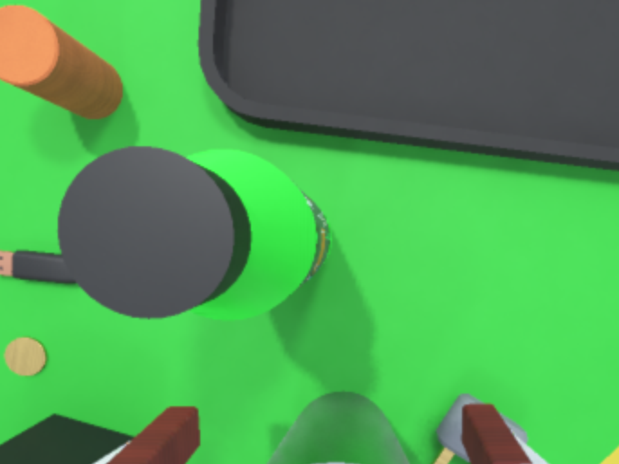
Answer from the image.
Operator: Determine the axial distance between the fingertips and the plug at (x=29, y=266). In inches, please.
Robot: 3.0in in the pointing direction.
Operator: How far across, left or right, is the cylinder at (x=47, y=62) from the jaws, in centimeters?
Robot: It comes to 11.3cm left.
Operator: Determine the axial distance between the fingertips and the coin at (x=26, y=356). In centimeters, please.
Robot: Around 8.1cm to go.
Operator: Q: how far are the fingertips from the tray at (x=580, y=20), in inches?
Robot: 9.1in from the fingertips.
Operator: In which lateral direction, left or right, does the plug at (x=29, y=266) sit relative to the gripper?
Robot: That's left.
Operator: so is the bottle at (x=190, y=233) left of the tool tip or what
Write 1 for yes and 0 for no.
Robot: 1
